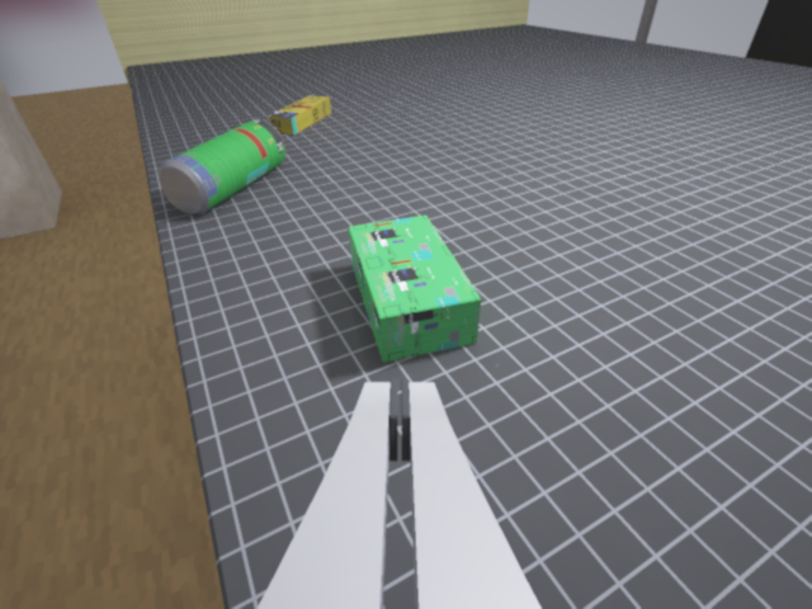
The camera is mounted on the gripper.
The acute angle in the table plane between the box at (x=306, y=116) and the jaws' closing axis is 69 deg.
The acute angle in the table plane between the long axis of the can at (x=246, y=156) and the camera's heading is 22 deg.
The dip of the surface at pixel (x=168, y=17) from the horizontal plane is 90 deg.
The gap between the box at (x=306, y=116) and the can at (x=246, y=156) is 104 mm.
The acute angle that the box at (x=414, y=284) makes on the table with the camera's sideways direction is 75 deg.
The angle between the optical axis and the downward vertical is 51 deg.
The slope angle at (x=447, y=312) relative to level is 89 deg.
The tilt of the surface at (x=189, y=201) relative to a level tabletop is 90 deg.
